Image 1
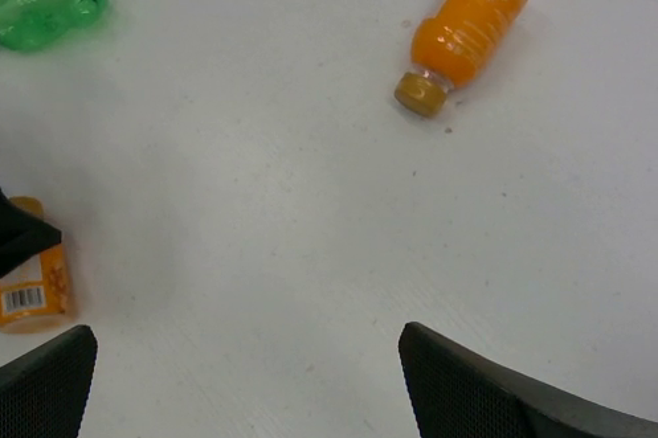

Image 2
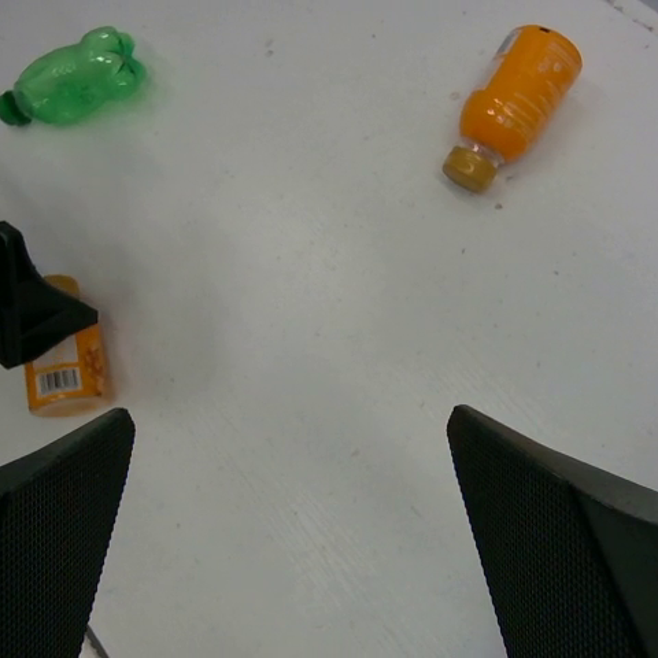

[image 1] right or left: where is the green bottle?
left
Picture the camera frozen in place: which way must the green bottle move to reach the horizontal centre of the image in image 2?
right
